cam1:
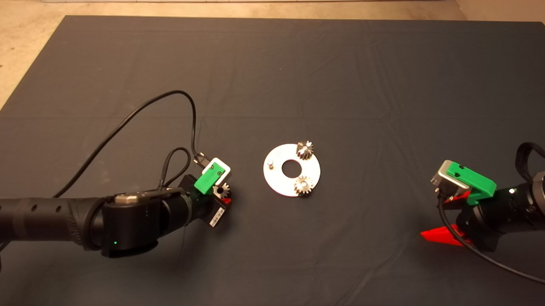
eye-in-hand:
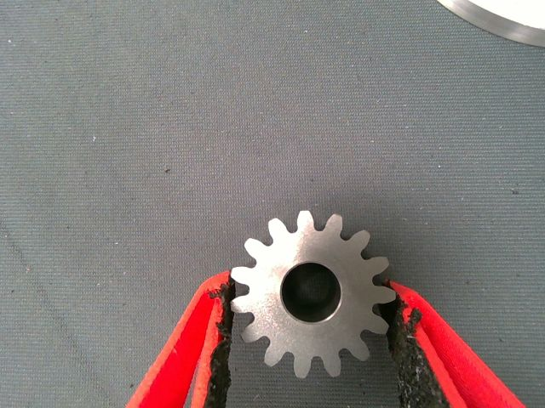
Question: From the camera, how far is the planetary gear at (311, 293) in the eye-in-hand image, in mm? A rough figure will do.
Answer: 99

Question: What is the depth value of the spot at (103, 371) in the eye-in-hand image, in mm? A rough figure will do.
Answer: 106

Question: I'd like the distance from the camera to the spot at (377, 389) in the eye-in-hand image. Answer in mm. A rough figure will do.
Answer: 101

